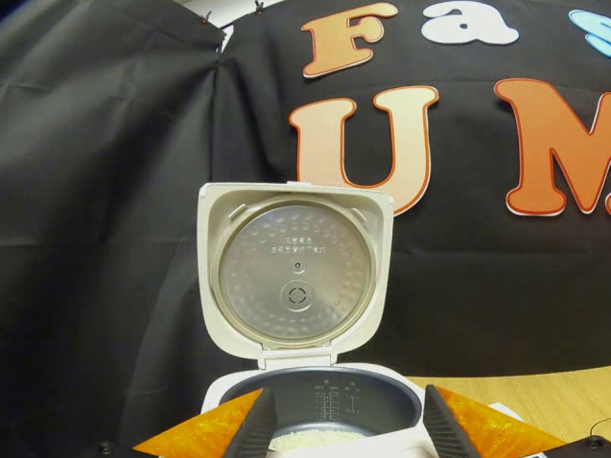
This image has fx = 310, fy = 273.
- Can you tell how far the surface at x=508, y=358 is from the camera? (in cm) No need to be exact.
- Estimated at 45cm.
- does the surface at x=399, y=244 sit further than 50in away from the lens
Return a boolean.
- False
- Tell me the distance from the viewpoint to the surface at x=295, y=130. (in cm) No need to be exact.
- The surface at x=295, y=130 sits about 67cm away.
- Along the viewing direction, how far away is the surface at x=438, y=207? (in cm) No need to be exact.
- The depth is 48cm.
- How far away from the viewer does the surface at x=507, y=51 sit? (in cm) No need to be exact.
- About 42cm.
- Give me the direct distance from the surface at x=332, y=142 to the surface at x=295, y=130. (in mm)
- Roughly 116mm in a straight line.
